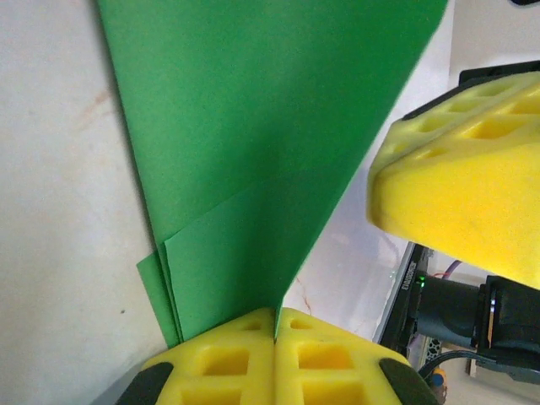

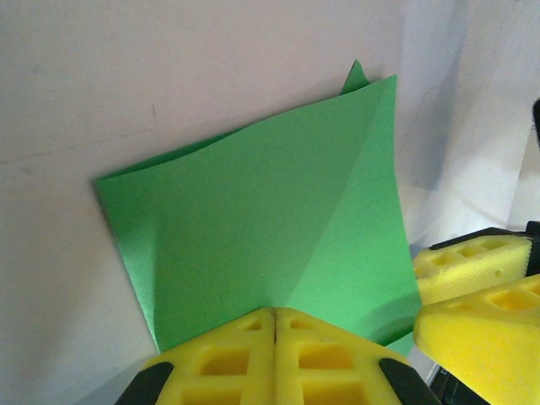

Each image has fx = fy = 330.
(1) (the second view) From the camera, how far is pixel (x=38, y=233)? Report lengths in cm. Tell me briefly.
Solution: About 4.7 centimetres.
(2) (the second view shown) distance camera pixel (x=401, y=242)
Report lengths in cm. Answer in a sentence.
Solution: Its depth is about 12.9 centimetres.
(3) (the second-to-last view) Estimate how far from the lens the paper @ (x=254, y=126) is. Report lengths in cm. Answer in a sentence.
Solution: It's about 7.0 centimetres away.
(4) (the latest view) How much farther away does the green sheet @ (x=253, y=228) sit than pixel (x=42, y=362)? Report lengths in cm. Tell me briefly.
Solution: Looks like 2.8 centimetres.
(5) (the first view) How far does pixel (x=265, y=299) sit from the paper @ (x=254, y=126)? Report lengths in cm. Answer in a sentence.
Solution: The distance is about 4.5 centimetres.
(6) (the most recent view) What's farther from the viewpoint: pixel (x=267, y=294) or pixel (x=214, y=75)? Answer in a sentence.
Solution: That's pixel (x=267, y=294).
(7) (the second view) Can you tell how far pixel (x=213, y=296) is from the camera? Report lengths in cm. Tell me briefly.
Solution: Depth: 7.6 centimetres.
